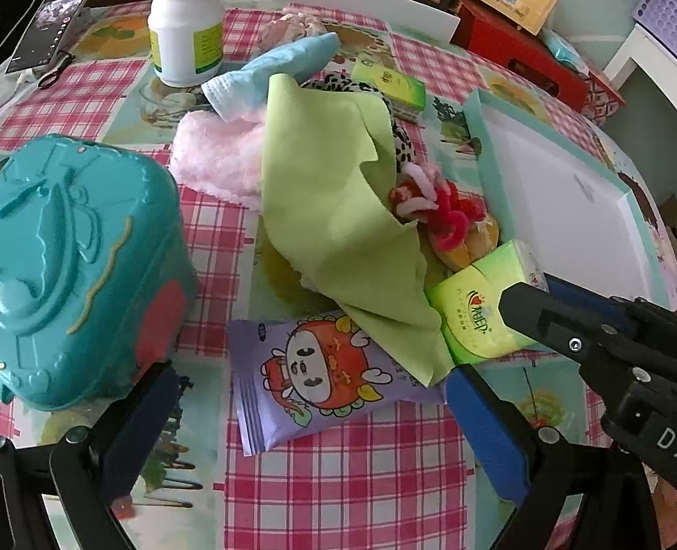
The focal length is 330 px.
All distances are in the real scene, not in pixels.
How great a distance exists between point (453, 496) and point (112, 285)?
0.578 feet

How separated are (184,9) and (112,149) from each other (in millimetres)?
157

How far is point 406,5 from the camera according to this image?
1.123 feet

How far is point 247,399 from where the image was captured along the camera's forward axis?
127 millimetres

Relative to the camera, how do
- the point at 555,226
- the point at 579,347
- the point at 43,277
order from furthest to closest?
the point at 555,226 > the point at 579,347 > the point at 43,277

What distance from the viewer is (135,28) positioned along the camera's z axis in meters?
0.226

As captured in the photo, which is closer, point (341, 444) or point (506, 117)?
point (341, 444)

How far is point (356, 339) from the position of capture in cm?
14.4

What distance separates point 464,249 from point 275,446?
14.2cm

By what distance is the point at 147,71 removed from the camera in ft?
0.675

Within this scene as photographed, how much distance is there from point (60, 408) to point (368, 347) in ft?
0.398

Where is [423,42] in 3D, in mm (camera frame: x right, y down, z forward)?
(115, -292, 325)

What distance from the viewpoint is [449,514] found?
12.8 cm

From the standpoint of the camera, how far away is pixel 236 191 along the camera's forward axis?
0.481ft

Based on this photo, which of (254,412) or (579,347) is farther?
(254,412)

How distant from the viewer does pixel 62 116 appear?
0.164 metres

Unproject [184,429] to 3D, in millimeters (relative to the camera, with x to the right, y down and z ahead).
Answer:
(-68, 70, 123)

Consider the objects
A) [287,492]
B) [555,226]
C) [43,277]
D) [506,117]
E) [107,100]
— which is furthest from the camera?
[506,117]

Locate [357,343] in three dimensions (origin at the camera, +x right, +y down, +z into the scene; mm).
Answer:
(9, 30, 143)

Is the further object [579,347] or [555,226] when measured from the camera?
[555,226]

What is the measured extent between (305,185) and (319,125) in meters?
0.032

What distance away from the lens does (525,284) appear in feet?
0.371

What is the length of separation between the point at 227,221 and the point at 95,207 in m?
0.101
